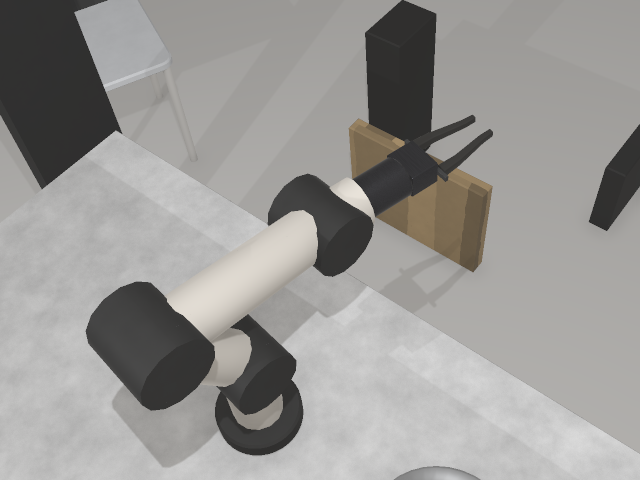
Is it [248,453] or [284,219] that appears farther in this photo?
[248,453]

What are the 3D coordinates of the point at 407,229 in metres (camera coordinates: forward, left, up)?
(2.522, -0.280, 0.034)

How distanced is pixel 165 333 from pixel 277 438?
39.2 centimetres

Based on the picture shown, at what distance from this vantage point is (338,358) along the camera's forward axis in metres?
1.324

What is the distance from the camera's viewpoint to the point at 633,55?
2973mm

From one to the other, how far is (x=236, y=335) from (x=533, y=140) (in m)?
1.962

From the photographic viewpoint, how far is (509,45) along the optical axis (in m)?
3.063

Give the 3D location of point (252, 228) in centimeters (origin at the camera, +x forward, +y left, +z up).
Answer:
(150.6, 12.9, 2.2)

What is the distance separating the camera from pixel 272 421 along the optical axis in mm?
1219

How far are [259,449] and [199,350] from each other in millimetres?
355

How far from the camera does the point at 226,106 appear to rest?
9.789ft

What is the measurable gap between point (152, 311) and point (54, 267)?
652 mm

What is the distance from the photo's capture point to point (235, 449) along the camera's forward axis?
1237 mm

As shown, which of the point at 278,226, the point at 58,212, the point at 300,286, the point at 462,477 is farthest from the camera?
the point at 58,212

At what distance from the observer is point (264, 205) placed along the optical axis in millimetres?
2675

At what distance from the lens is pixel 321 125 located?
9.457 feet

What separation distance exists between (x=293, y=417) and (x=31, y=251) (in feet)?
2.106

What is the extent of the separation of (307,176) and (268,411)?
1.177 ft

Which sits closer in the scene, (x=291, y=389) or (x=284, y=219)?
(x=284, y=219)

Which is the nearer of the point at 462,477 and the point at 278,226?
the point at 278,226

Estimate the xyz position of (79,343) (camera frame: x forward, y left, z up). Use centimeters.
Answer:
(138.3, 42.2, -18.2)

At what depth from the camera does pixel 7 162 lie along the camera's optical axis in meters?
2.898

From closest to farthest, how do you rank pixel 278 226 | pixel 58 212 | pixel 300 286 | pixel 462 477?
pixel 278 226 → pixel 462 477 → pixel 300 286 → pixel 58 212
